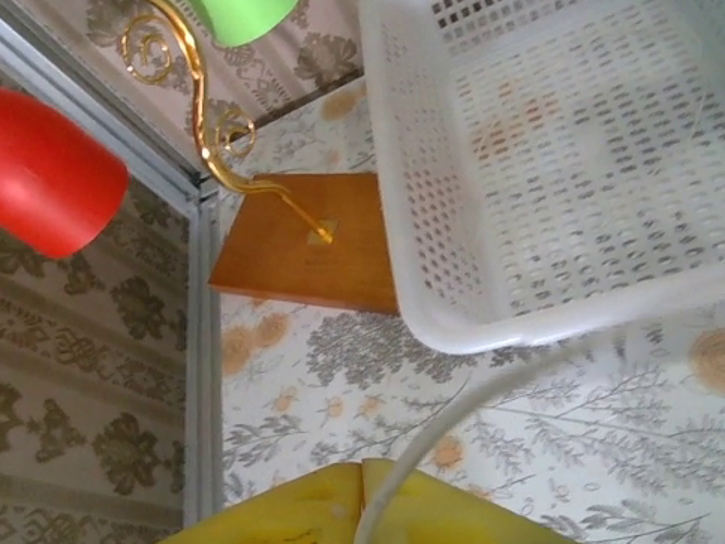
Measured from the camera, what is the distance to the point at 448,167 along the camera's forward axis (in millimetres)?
451

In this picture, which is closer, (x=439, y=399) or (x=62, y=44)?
(x=439, y=399)

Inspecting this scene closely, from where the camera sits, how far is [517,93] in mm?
488

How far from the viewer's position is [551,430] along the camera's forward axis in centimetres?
35.9

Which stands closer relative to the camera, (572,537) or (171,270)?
(572,537)

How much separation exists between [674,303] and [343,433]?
0.243m

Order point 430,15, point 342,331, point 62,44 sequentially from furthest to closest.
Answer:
point 62,44, point 430,15, point 342,331

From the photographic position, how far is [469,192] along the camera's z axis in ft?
1.491

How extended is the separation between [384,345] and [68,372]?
9.80 inches

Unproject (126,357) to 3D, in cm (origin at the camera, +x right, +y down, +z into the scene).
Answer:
(-21.1, 7.6, 51.6)

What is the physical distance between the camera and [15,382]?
1.332ft

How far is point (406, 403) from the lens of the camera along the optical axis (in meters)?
0.409

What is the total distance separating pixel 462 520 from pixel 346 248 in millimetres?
409

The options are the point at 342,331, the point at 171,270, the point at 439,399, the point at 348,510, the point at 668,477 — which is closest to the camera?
the point at 348,510

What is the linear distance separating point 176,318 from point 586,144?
1.379 feet

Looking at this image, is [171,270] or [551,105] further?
[171,270]

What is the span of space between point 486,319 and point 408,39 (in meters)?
0.245

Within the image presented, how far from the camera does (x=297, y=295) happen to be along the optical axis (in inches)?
18.86

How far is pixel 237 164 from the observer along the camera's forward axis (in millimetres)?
618

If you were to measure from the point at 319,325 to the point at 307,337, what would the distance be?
0.045ft

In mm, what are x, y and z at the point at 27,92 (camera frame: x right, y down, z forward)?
(-302, -162, 517)

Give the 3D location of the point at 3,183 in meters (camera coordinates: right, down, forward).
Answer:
(-0.204, -0.050, 0.327)

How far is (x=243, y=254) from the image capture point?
1.718 ft
